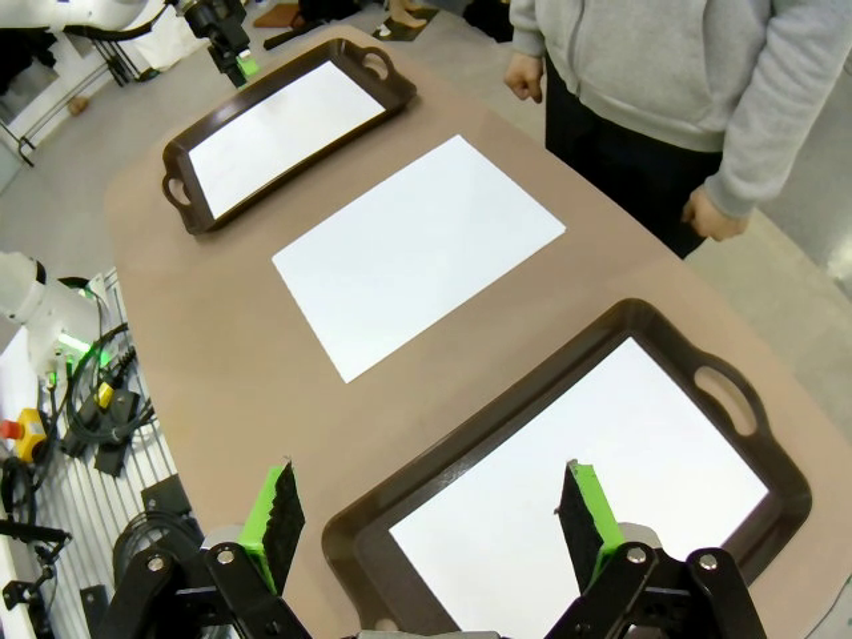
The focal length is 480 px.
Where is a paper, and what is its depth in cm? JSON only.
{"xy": [447, 225], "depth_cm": 55.4}
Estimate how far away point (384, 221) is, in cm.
57.6
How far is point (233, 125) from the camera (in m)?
0.734
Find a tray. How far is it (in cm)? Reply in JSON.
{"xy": [368, 67], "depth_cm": 72.5}
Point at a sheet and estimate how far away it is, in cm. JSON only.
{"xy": [324, 105], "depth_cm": 70.0}
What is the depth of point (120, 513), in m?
0.638
